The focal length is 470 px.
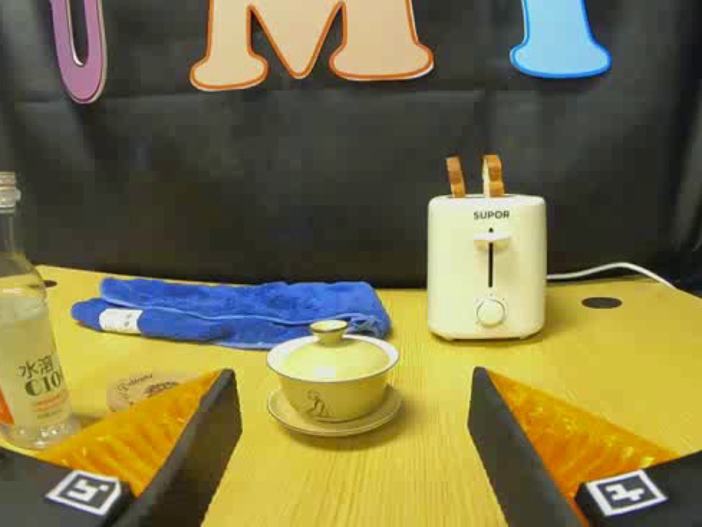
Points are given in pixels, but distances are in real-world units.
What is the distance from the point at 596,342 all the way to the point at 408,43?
0.531 meters

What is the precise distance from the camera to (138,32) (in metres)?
0.628

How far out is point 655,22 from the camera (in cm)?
52.1

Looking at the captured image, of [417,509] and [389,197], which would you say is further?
[389,197]

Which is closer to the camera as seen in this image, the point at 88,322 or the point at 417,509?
the point at 417,509

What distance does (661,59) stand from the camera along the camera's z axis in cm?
53.6

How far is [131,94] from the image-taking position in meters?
0.664

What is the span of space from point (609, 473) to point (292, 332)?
0.426m

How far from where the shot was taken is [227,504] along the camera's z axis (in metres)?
0.226

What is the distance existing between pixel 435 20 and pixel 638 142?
38.5cm

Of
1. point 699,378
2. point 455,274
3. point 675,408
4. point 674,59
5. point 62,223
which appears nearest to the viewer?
point 675,408

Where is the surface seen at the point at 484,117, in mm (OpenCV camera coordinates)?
(200, -242, 626)

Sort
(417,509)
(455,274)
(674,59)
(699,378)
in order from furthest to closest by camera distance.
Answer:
(674,59) → (455,274) → (699,378) → (417,509)

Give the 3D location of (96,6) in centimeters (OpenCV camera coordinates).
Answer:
(-41.9, -44.2, 54.0)

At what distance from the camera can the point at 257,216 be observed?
2.373 feet

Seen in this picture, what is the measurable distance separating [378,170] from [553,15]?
1.309 feet

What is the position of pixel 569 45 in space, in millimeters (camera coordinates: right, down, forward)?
(339, -364, 566)

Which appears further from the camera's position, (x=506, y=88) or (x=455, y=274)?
(x=506, y=88)

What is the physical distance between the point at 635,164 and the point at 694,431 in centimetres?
51.9

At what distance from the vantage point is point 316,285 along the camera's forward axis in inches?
24.54

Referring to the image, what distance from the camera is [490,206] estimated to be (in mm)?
439

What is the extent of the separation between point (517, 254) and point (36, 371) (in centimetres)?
42.7

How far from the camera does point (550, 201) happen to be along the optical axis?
641mm
